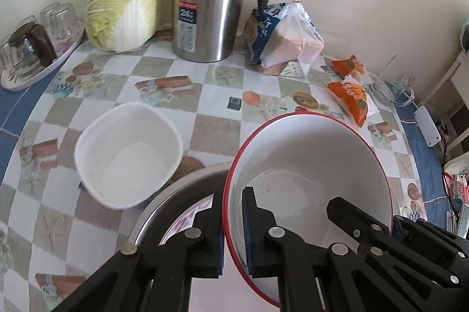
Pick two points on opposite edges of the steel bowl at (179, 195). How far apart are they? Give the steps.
Real size ≈ 2.7 cm
Edges: (166, 187), (186, 210)
Size in pixels = √((186 - 166)² + (210 - 187)²) = 30 px
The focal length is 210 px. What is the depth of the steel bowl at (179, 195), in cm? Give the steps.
Distance = focal length · real size / size in pixels = 210 · 2.7 / 30 = 18.9 cm
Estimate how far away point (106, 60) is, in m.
0.328
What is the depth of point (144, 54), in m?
0.353
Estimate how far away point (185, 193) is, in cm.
17.9
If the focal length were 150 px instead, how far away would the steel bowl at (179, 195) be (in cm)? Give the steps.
Distance = focal length · real size / size in pixels = 150 · 2.7 / 30 = 13.5 cm
